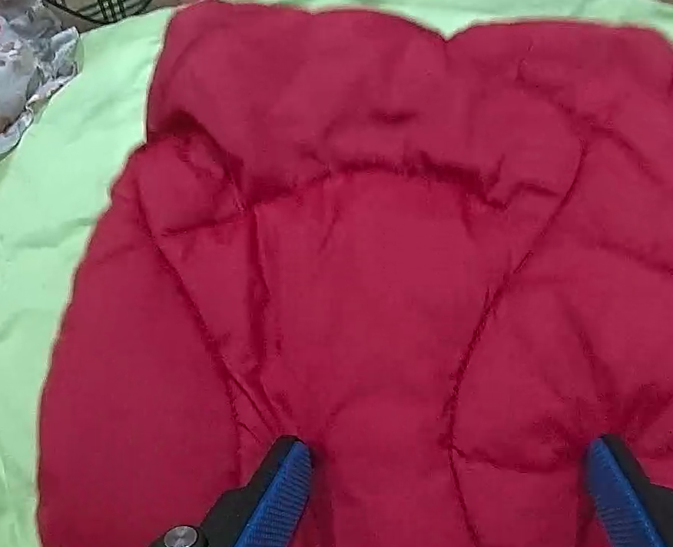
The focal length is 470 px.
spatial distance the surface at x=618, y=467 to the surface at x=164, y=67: 26.0 cm
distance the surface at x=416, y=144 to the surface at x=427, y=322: 7.8 cm
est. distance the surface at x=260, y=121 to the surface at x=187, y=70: 5.9 cm
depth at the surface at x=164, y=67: 22.8 cm
